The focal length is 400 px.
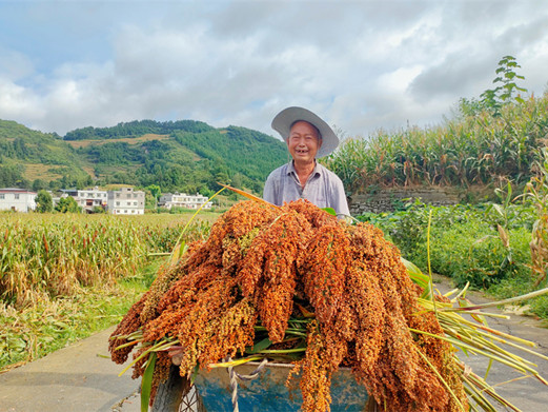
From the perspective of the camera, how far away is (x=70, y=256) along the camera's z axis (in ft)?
20.9

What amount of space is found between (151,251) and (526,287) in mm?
7503

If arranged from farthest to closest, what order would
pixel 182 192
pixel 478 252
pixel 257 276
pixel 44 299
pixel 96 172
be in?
pixel 96 172 > pixel 182 192 > pixel 478 252 > pixel 44 299 > pixel 257 276

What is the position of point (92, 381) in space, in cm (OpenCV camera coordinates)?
(-159, 154, 346)

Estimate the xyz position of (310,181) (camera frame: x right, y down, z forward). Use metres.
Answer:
(0.28, -0.18, 2.99)

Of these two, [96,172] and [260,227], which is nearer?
[260,227]

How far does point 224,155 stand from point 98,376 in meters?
73.7

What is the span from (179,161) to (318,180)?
229ft

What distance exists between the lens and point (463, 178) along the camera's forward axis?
11.5 m

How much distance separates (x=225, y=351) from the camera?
1.10 meters

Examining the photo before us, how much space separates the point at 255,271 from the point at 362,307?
1.04 ft

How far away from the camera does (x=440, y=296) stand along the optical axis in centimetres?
149

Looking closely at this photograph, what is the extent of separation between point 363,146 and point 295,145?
1130cm

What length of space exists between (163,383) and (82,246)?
247 inches

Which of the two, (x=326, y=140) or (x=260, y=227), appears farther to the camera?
(x=326, y=140)

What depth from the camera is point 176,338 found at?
1.19 metres

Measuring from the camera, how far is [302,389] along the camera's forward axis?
1.06 metres

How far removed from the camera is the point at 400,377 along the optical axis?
42.3 inches

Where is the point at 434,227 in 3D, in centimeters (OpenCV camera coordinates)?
(358, 47, 881)

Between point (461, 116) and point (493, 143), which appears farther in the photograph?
point (461, 116)

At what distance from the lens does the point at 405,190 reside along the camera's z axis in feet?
40.1

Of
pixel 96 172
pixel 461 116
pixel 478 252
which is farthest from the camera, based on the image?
pixel 96 172

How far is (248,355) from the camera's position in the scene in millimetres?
1190
